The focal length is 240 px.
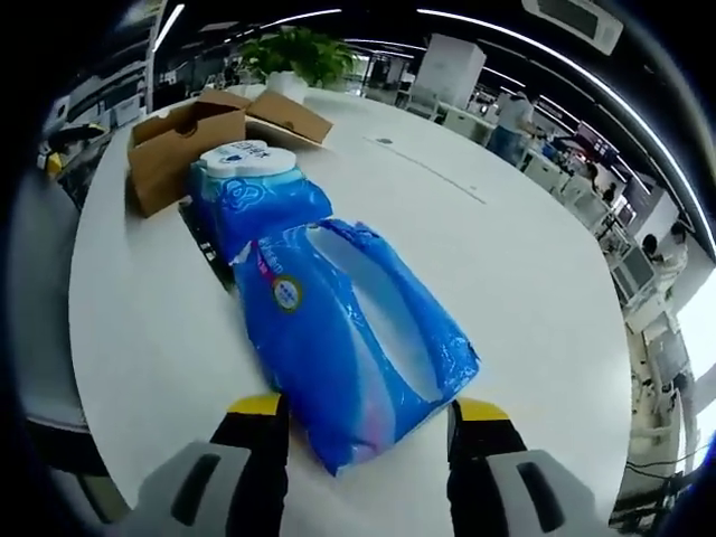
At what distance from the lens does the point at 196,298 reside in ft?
0.472

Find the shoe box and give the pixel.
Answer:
(179, 140)

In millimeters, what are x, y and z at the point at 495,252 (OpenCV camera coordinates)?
(159, -45, 267)

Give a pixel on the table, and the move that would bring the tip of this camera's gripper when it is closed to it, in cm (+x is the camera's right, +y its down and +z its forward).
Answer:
[537, 280], offset (21.5, -6.6, 13.2)

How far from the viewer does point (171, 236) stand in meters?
0.170

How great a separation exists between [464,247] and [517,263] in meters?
0.088

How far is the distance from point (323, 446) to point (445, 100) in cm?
514.9

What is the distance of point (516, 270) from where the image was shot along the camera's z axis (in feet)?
0.846

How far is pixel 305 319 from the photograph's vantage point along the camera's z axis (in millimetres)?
99

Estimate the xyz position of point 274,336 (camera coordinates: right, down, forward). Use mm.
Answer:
(-46, 24, 107)

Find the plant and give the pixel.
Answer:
[295,50]

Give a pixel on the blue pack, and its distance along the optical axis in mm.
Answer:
(336,324), 94 mm

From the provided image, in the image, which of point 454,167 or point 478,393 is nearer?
point 478,393

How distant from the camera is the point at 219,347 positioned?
0.424 ft

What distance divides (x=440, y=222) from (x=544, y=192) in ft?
2.297

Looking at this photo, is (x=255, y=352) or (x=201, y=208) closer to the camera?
(x=255, y=352)

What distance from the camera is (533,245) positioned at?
0.318 m

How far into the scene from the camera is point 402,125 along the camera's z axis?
596 mm

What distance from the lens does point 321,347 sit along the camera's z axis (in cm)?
9.4

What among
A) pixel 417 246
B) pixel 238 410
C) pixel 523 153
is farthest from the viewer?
pixel 523 153

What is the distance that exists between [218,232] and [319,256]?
9.6 cm
